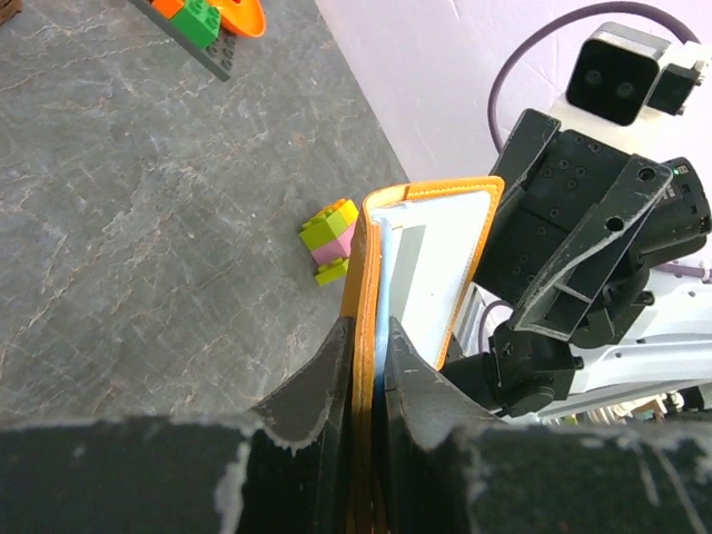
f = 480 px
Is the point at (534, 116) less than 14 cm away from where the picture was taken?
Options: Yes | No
No
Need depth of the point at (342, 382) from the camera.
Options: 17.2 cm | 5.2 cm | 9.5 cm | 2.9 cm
9.5 cm
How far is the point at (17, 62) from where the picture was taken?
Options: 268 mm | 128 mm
268 mm
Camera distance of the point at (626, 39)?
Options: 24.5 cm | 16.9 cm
24.5 cm
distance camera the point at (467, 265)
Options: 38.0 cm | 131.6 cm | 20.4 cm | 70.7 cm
20.4 cm
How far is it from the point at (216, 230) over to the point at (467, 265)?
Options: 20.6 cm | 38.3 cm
20.6 cm
